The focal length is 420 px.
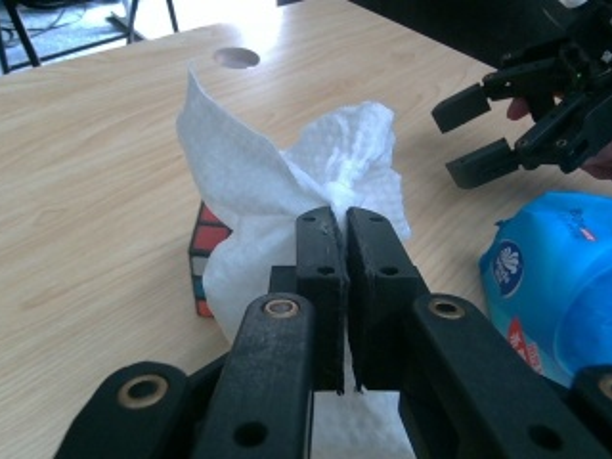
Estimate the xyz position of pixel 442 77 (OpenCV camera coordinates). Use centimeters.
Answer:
(15.4, -17.1, 46.8)

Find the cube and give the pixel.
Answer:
[201,257]

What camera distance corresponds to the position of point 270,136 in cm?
35.3

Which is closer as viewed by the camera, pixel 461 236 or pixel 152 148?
pixel 461 236

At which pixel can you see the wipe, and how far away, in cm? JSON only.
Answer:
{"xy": [278, 192], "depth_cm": 13.2}

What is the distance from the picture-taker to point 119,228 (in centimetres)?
26.7

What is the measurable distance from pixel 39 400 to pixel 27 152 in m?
0.197

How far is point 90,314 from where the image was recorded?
224 millimetres

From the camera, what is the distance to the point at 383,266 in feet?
0.262

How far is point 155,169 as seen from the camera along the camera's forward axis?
1.012 ft

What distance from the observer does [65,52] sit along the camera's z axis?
1.505m

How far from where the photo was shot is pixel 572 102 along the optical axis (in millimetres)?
251

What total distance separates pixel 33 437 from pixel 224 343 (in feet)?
0.306

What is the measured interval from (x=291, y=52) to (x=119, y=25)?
1.622 m

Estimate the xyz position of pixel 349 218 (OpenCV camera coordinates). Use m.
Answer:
(0.011, -0.003, 0.110)

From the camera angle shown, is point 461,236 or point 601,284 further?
point 461,236

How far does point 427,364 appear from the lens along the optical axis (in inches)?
2.57

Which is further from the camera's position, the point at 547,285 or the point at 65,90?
the point at 65,90

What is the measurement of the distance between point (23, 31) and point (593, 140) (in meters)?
1.158
